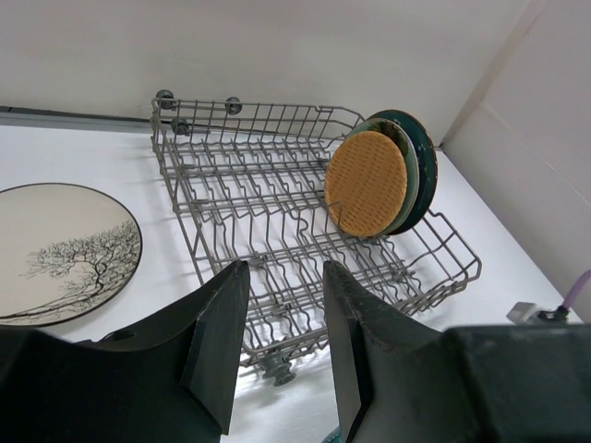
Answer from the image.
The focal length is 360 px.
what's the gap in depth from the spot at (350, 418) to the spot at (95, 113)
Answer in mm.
About 550 mm.

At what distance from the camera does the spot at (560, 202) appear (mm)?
About 783 mm.

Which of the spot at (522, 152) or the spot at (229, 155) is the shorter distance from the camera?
The spot at (229, 155).

